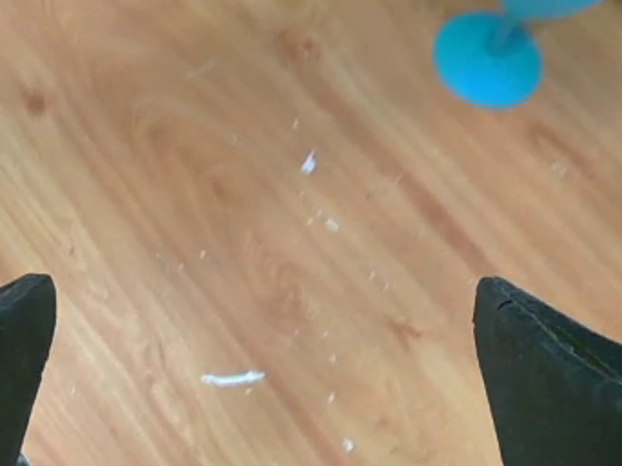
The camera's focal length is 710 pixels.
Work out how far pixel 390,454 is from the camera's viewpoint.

around 15 inches

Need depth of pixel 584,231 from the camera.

around 17 inches

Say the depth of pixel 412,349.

around 16 inches

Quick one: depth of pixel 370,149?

around 17 inches

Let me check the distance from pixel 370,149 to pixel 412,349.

around 5 inches

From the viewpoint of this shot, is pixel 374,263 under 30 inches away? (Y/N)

Y

